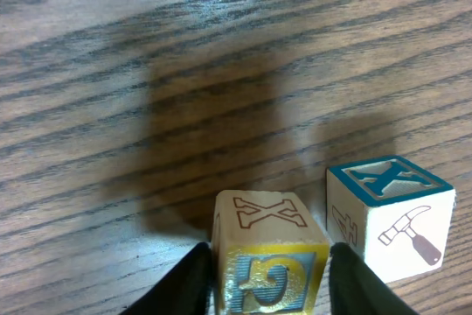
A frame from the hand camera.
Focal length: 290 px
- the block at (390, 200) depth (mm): 82
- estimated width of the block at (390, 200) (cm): 4
